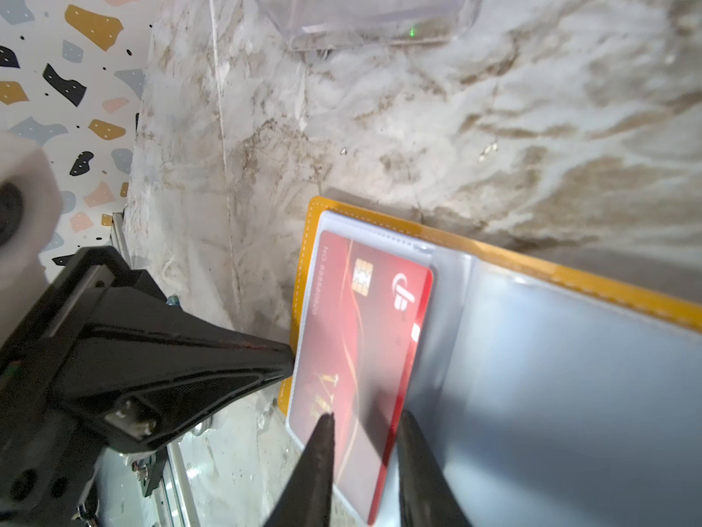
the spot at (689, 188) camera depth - 6 cm
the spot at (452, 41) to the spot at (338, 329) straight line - 10 cm
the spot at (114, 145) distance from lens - 48 cm
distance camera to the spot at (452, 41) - 9 cm
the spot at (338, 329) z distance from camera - 11 cm
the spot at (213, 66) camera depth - 23 cm
